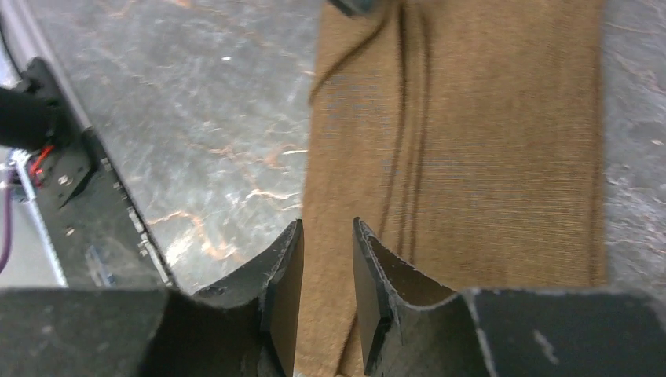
**Question:** Teleop check — nudging the hand 13 cm forward, would it still be short of the brown napkin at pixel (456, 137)?
**Answer:** no

**Question:** how far left-right is the brown napkin relative to the hand
**Answer:** 7.8 cm right or so.

